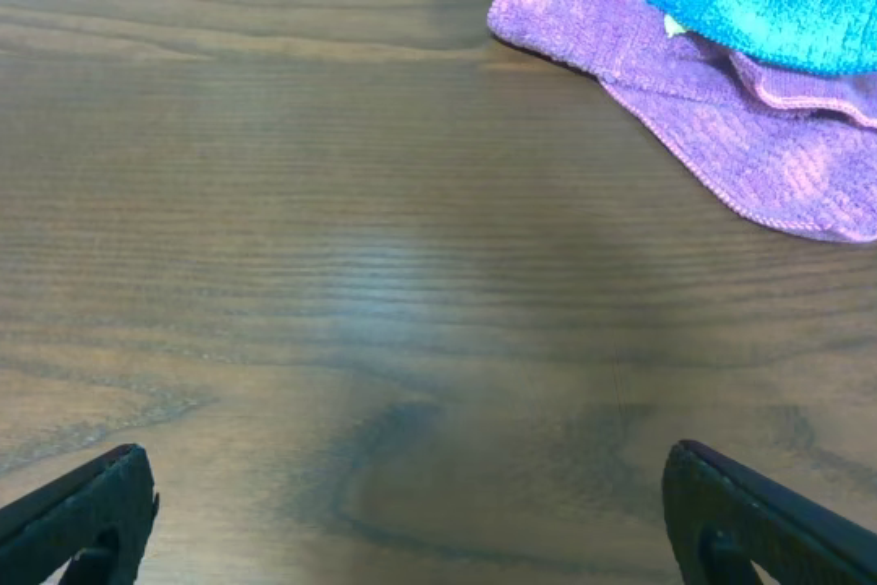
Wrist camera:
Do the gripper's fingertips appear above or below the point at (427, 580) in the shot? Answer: The gripper's fingertips appear above the point at (427, 580) in the shot.
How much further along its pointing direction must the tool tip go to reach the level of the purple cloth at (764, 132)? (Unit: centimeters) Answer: Estimated 19.2 cm.
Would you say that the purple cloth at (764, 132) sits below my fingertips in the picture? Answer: No.
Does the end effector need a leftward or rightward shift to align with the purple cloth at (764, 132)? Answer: For the purple cloth at (764, 132), it's right.
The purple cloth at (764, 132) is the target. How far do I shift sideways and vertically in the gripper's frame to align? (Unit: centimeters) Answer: It's 17.6 cm right and 3.6 cm up in the gripper's frame.
